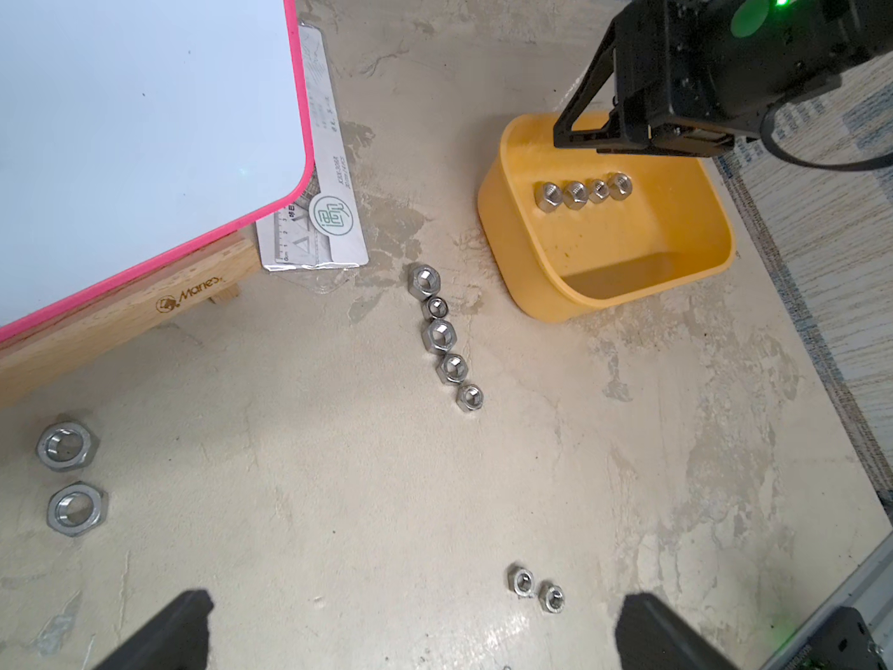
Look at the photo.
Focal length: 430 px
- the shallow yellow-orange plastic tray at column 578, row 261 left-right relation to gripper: right
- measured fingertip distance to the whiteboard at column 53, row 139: 0.21 metres
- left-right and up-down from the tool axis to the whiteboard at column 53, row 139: left 0.15 metres, up 0.09 metres
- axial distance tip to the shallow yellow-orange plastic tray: 0.34 metres
